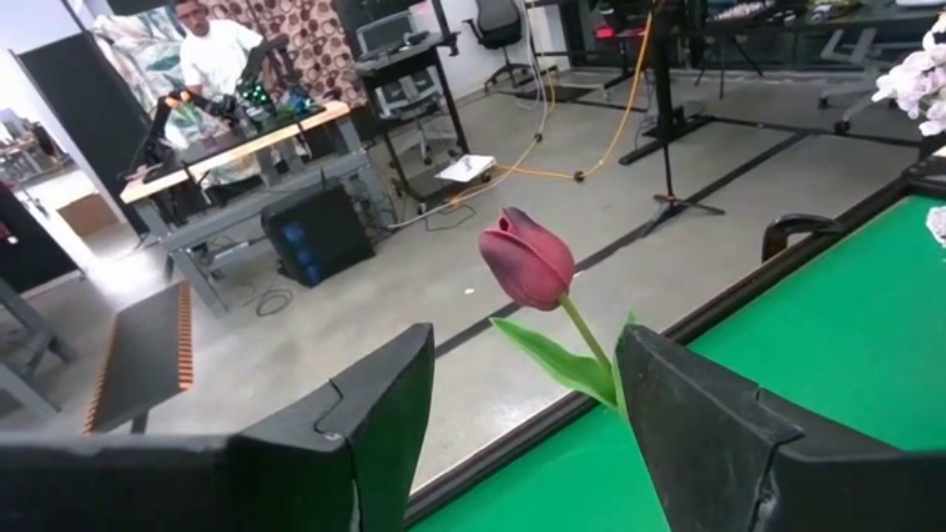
[INFO] the maroon tulip seen at (526, 259) L/R of the gripper: right
[INFO] the maroon tulip seen at (526, 259) approach depth from the fingertips: 94 mm
